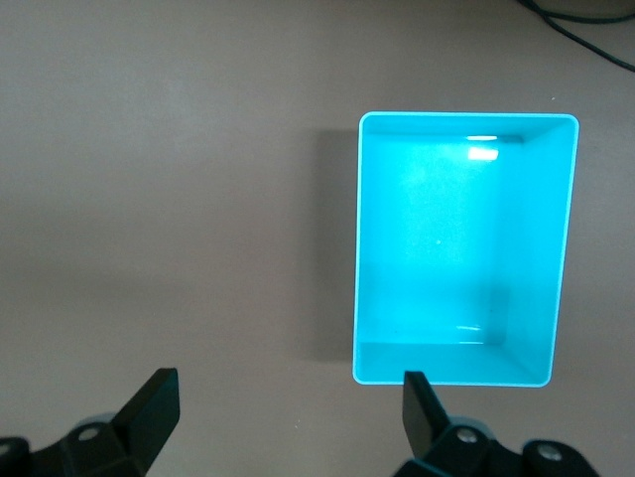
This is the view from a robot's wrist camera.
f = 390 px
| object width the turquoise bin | 25.1 cm |
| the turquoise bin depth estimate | 52.9 cm |
